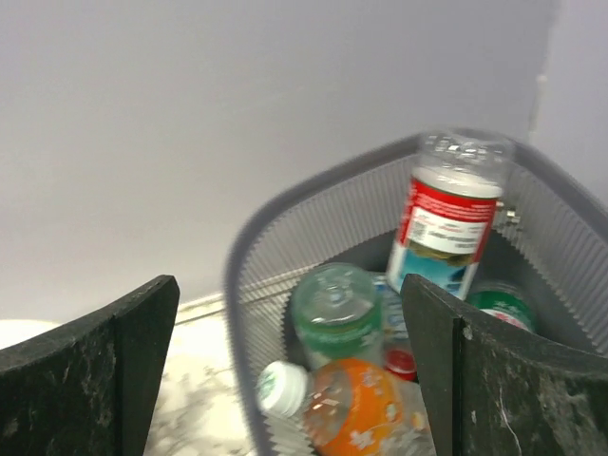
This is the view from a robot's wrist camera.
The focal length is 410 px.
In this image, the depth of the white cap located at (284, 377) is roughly 24.5 cm.
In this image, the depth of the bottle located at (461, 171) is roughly 27.5 cm.
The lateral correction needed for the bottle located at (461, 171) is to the right.
